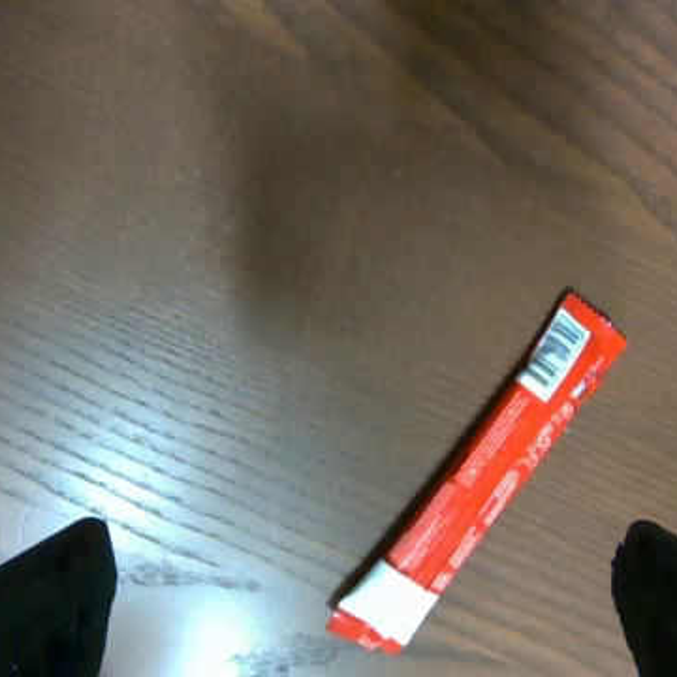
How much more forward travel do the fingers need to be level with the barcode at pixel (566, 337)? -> 13.6 centimetres
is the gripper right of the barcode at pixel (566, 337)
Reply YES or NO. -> NO
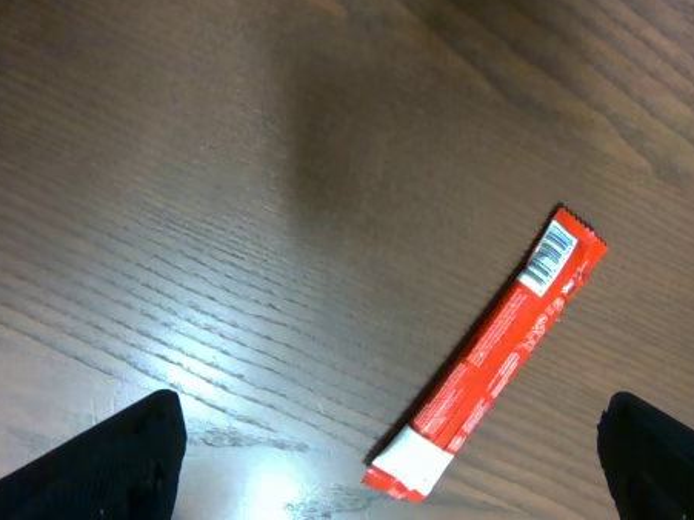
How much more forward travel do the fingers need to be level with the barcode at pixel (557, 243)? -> 13.7 centimetres
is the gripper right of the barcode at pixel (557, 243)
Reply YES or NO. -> NO
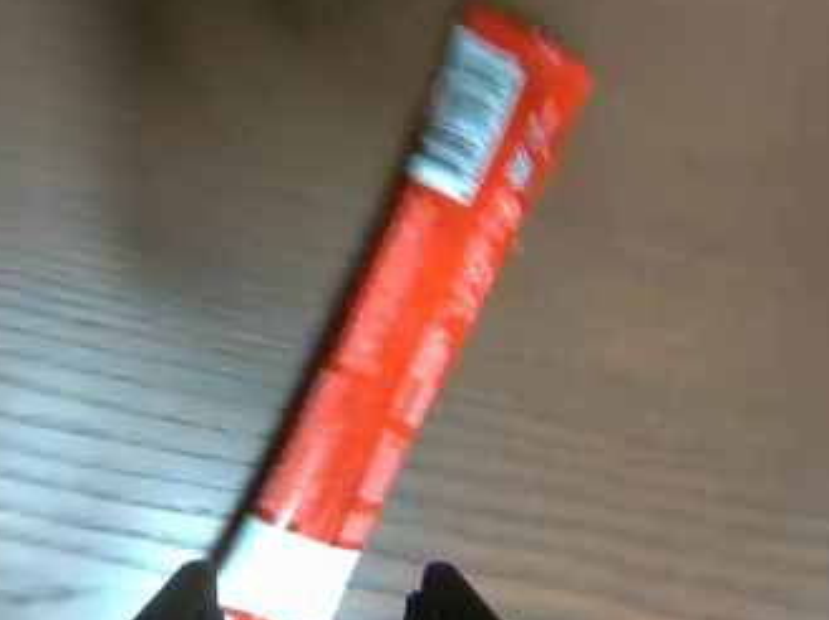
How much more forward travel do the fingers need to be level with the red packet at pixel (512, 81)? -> 11.5 centimetres
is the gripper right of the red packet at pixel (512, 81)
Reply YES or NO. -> NO
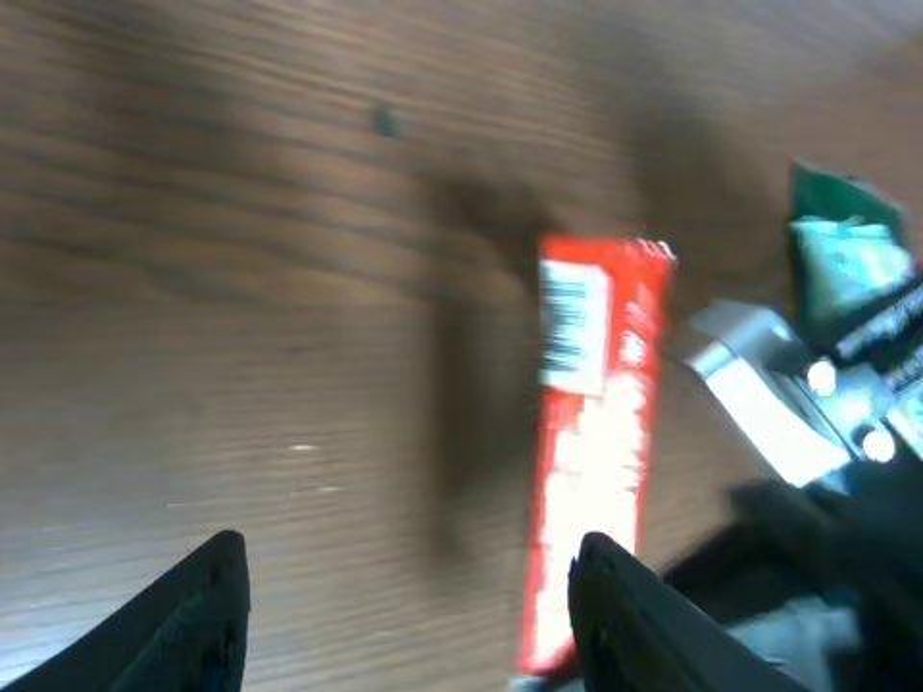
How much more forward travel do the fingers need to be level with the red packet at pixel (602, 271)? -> 10.0 centimetres
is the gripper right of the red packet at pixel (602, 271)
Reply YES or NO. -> NO
